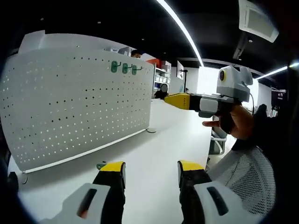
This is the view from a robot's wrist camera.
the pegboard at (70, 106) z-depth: 22.6 cm
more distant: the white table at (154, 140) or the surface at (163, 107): the surface at (163, 107)
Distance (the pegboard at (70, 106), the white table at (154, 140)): 38.2 cm
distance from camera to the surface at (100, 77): 28.4 cm
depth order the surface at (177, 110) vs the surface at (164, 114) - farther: the surface at (177, 110)
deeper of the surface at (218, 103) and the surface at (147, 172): the surface at (147, 172)
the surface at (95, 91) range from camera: 28.5 cm
